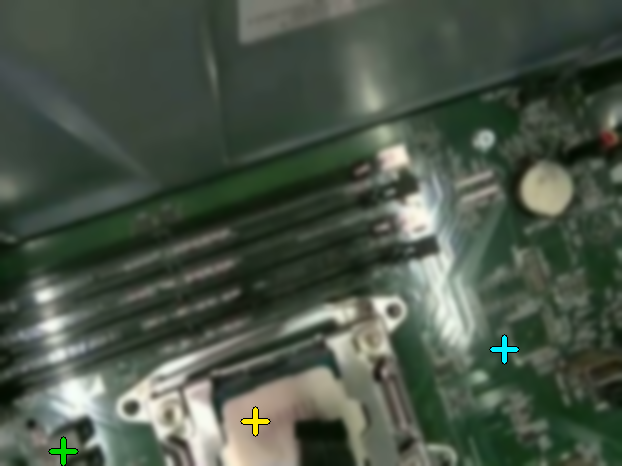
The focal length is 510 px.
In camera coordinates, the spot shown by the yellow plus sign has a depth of 164 mm.
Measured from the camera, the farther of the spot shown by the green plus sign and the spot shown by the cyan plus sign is the spot shown by the cyan plus sign.
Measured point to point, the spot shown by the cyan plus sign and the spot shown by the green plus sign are 153 mm apart.
